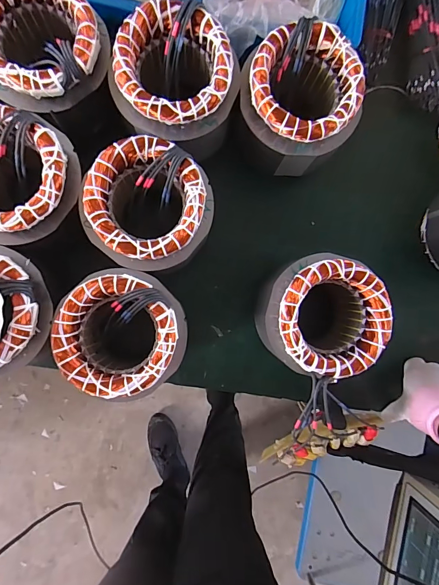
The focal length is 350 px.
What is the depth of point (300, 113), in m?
0.38
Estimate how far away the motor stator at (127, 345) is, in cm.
44.4
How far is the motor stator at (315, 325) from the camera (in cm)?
45.0
